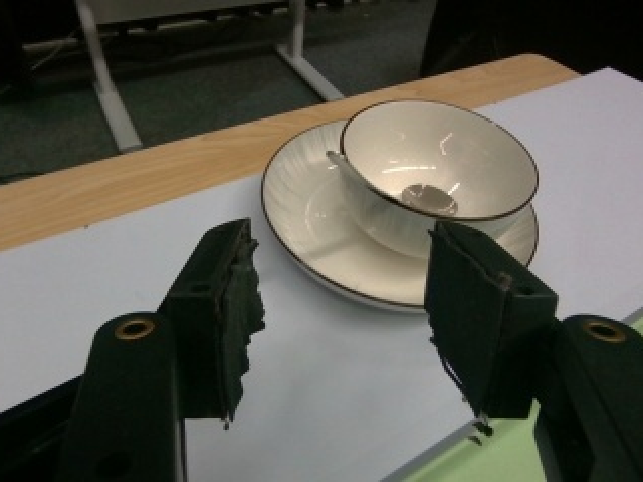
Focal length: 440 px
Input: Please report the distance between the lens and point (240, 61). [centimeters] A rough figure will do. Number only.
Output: 182
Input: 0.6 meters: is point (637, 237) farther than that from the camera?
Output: no
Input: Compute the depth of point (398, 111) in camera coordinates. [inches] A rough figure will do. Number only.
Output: 12
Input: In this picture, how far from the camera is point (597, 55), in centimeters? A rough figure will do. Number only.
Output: 101
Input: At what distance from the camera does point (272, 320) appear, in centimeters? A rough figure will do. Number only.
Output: 26
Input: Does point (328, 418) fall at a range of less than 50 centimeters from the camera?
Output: yes
